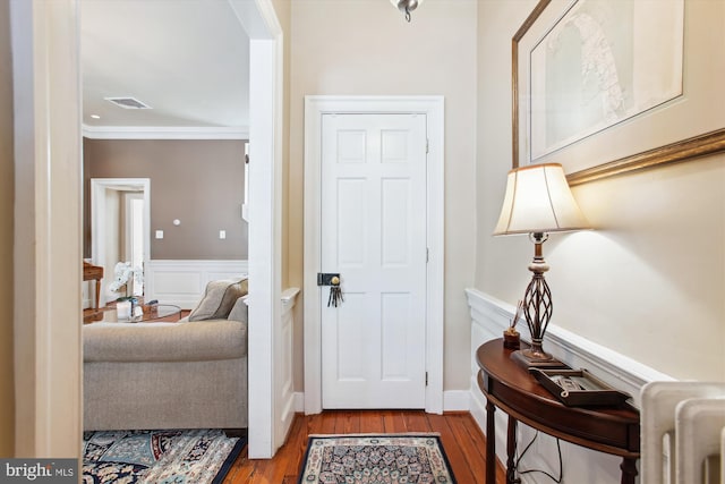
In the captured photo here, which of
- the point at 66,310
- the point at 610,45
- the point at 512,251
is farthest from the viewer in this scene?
the point at 512,251

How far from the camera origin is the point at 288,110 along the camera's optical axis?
2004mm

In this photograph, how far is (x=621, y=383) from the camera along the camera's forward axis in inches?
34.6

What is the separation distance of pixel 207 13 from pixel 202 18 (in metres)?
0.10

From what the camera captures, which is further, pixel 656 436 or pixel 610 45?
pixel 610 45

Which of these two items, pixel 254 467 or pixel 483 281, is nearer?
pixel 254 467

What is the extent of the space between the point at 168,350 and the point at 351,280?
3.69 feet

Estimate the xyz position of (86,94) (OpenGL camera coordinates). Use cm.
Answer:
(-320, 171, -362)

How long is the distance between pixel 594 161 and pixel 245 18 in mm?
1631

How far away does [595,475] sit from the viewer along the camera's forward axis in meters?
1.00

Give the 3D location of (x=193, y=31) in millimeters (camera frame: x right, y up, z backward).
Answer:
(-1351, 1680, -2486)

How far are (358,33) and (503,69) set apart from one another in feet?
3.25

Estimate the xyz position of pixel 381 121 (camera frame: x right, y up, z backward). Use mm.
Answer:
(125, 803, -2084)

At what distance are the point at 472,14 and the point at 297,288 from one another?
2.18 meters

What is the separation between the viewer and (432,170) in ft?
6.84

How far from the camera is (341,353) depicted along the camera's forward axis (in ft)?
6.93

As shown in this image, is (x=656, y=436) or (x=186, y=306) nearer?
(x=656, y=436)

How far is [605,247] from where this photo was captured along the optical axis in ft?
3.26

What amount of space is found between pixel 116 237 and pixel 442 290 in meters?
6.59

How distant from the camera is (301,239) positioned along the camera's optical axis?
2.08 metres

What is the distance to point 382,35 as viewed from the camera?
2.09 meters

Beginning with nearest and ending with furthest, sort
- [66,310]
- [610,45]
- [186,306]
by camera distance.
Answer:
[66,310]
[610,45]
[186,306]

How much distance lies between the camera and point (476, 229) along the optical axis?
82.7 inches
